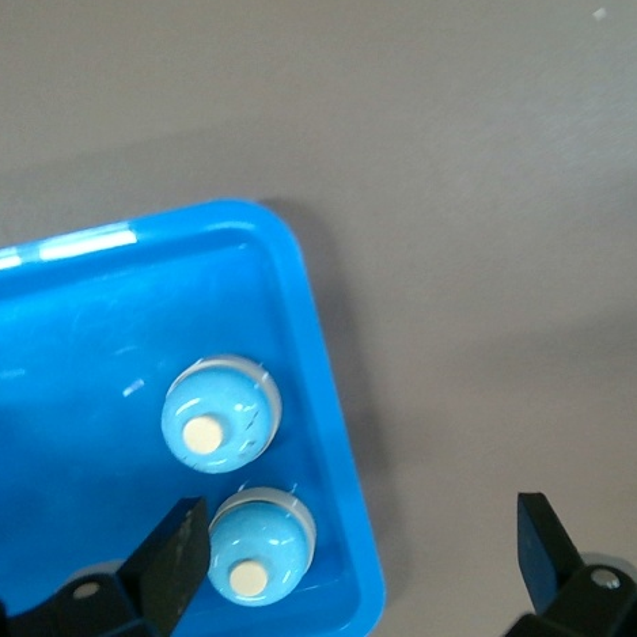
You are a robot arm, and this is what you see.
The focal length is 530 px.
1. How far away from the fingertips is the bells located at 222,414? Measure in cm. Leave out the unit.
13.2
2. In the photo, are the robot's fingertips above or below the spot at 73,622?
above
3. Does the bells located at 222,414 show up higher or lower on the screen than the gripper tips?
higher
